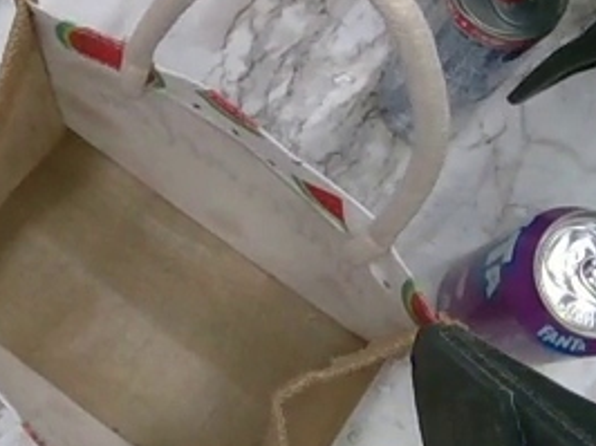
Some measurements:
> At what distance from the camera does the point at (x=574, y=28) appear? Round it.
54cm
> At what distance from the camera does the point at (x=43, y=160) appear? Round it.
46cm
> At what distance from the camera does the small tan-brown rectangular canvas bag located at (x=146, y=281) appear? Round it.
46cm
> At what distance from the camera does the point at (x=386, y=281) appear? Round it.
35cm
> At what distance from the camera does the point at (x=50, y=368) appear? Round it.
44cm
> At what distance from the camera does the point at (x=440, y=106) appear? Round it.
25cm
